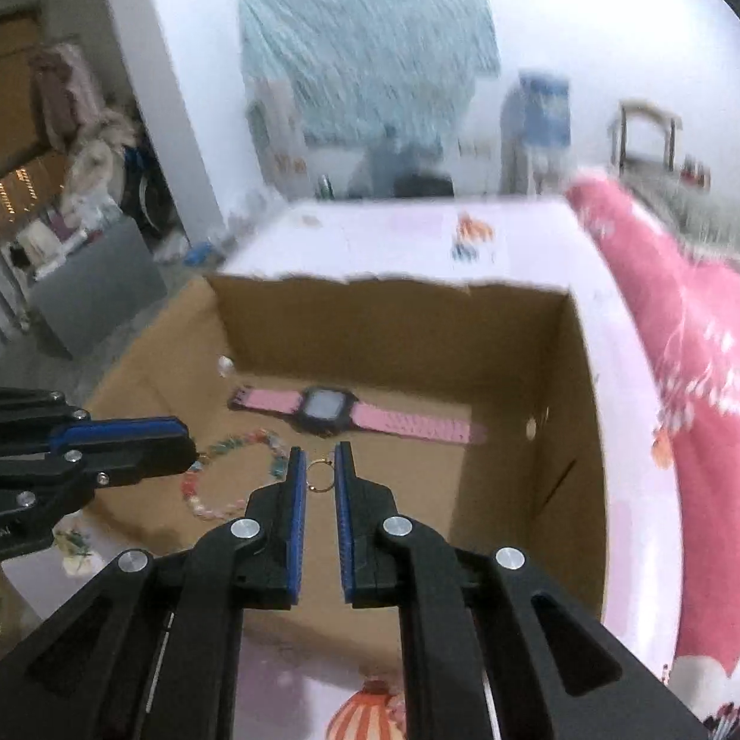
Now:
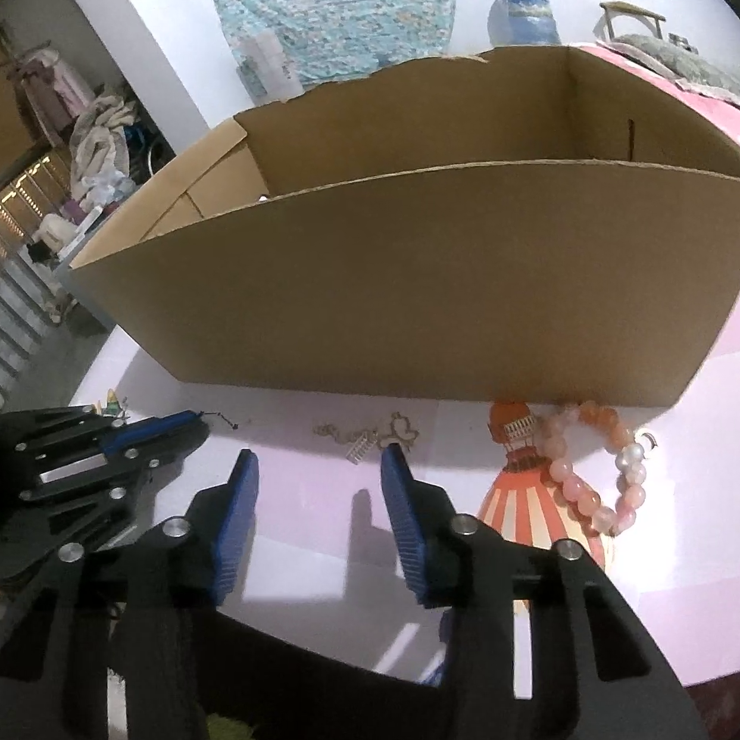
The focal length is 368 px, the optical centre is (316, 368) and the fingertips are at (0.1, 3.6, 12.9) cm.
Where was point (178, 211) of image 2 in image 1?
[138, 403]
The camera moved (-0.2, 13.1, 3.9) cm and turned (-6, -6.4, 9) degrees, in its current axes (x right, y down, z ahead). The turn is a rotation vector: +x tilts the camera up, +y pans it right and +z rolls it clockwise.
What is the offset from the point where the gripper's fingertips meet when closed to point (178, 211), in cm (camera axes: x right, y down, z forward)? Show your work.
Same point in image 1: (138, 403)
Lens distortion: too large to triangulate
Depth ≈ 23.7 cm
Right of the camera ≈ -10.1 cm
Down from the camera ≈ -11.4 cm
Offset = (right, down, depth) − fingertips = (-10.1, -11.4, 23.7) − (0.1, 3.6, 12.9) = (-10.2, -15.0, 10.8) cm
Is that point where the fingertips would close? no
